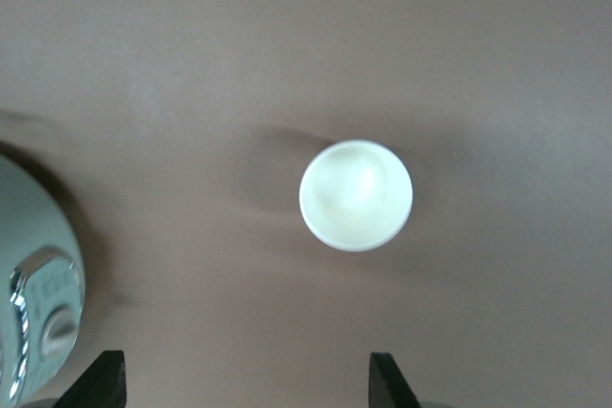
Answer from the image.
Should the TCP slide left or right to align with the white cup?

Going by the photo, right.

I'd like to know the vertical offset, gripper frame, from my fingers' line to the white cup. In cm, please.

Offset is 5.4 cm up.

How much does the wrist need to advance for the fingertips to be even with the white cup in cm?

Approx. 14.4 cm.

